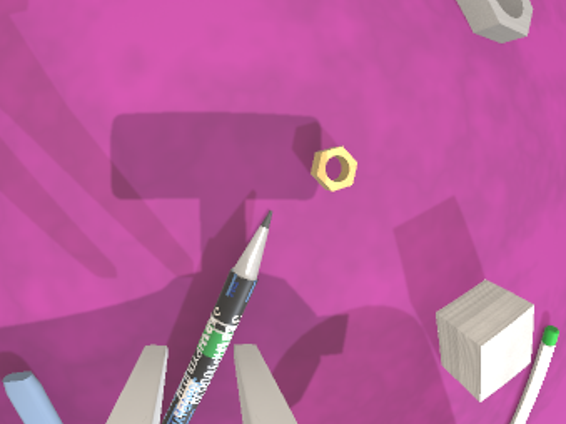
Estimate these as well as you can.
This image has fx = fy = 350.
Query: Need depth of the nut located at x=344, y=169 from the camera.
A. 24.8 cm
B. 11.8 cm
Result: B
Query: Need the camera-distance difference: the pencil located at x=533, y=383 minus the plug located at x=35, y=409.
A. 6.9 cm
B. 11.1 cm
Result: A
Query: What's the camera's distance to the cube located at x=485, y=338?
A. 19.5 cm
B. 11.4 cm
Result: B
Query: What depth does the camera see the point at x=351, y=406 at?
A. 28.9 cm
B. 20.1 cm
C. 14.0 cm
D. 41.6 cm
Result: C
Query: dist the plug located at x=35, y=409 to the cube located at x=485, y=338?
A. 9.9 cm
B. 3.1 cm
C. 17.6 cm
D. 5.5 cm
Result: C
Query: The pen located at x=212, y=344 — depth?
A. 10.9 cm
B. 19.6 cm
Result: A
